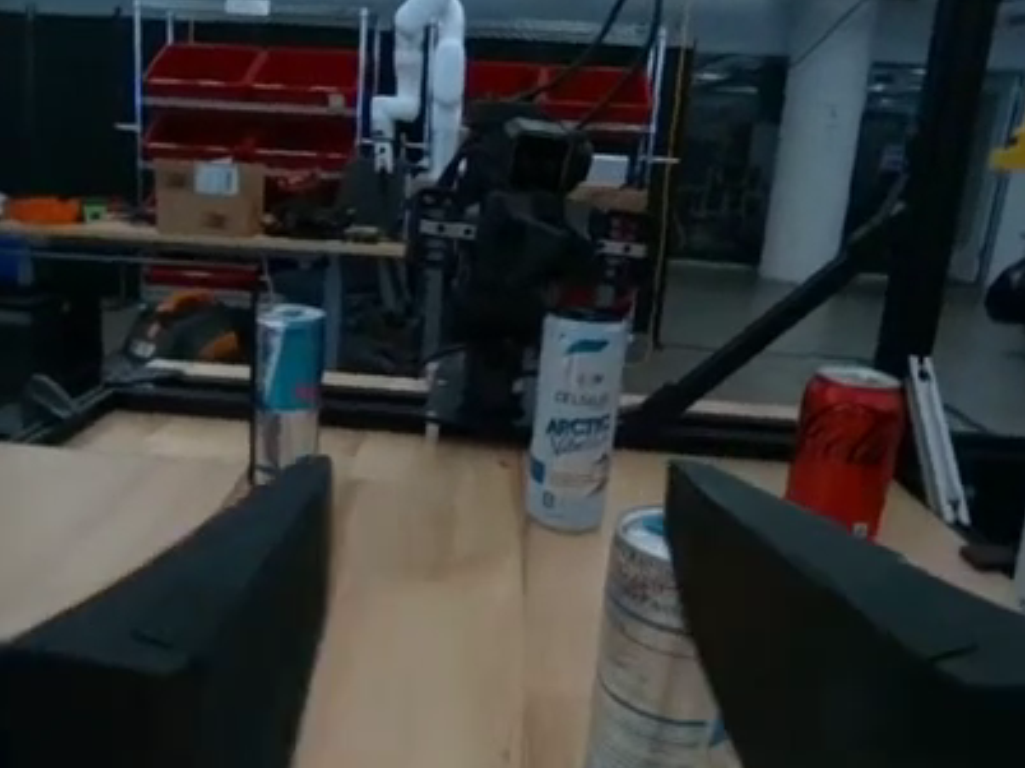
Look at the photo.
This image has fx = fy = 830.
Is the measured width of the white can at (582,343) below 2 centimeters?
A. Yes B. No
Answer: B
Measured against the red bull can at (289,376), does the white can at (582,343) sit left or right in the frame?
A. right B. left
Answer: A
